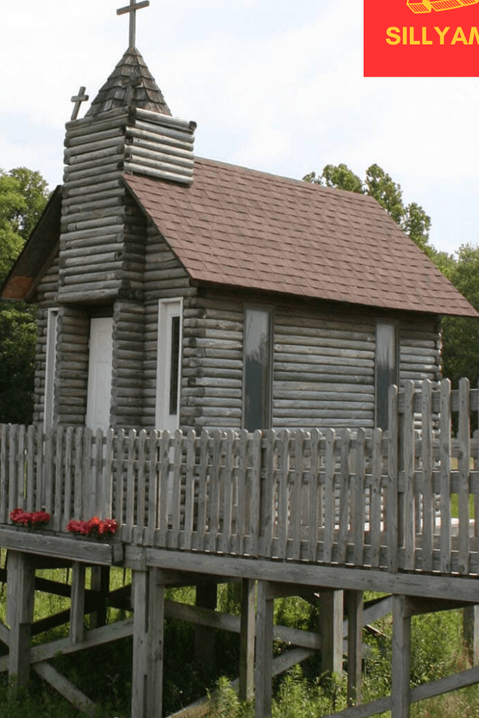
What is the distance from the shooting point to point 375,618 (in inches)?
656

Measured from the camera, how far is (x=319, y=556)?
34.0 ft

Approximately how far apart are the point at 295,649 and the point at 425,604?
5291 millimetres

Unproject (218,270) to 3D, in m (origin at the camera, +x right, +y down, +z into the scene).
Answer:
(-0.28, -1.20, 15.25)

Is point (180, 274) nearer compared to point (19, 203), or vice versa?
point (180, 274)

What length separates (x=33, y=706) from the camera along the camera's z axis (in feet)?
46.7

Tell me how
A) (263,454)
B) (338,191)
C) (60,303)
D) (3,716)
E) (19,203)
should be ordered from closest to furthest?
(263,454), (3,716), (60,303), (338,191), (19,203)

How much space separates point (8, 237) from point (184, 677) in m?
39.2

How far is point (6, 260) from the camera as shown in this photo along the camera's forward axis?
175 ft

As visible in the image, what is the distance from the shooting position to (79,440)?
45.5 feet

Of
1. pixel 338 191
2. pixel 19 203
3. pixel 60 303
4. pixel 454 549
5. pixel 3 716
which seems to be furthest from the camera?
pixel 19 203

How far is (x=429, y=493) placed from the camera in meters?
9.38

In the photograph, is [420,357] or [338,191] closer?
[420,357]

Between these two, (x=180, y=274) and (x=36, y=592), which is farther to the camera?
(x=36, y=592)

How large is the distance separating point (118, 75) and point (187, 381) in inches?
194

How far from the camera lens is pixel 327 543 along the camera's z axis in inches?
401

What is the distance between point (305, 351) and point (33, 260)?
487 cm

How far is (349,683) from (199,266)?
19.4 ft

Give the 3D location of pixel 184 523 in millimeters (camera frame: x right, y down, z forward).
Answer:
(-620, 1843, 12455)

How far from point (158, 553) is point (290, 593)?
182 centimetres

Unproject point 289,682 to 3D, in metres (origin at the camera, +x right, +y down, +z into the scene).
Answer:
(0.68, 4.37, 14.83)

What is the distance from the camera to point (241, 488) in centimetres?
1134

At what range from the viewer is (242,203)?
1775 centimetres
